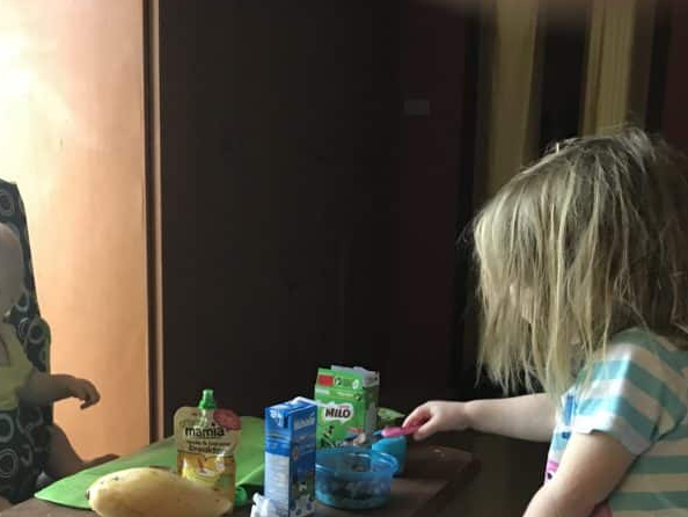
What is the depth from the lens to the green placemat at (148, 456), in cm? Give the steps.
Edge pixels: (35, 496), (264, 433)
Real size across the line of sight ~ 32.6 cm
Size in pixels = sqrt((264 - 35)**2 + (496 - 433)**2) = 238 px
Focal length ~ 980 px
Depth = focal length * real size / size in pixels = 980 * 32.6 / 238 = 134.2 cm
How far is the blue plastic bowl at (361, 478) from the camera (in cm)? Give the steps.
Edge pixels: (315, 472), (397, 472)
Real size across the line of sight ~ 10.1 cm
Size in pixels = 397 - 315 = 82 px
Depth = focal length * real size / size in pixels = 980 * 10.1 / 82 = 120.7 cm
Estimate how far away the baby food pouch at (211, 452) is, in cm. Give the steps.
Edge pixels: (211, 388), (204, 484)
Real size across the line of sight ~ 11.8 cm
Size in pixels = sqrt((211 - 204)**2 + (484 - 388)**2) = 96 px
Depth = focal length * real size / size in pixels = 980 * 11.8 / 96 = 120.5 cm
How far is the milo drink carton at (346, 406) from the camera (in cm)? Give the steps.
Edge pixels: (342, 366), (342, 446)
Real size across the line of sight ~ 10.8 cm
Size in pixels = 446 - 366 = 80 px
Depth = focal length * real size / size in pixels = 980 * 10.8 / 80 = 132.3 cm
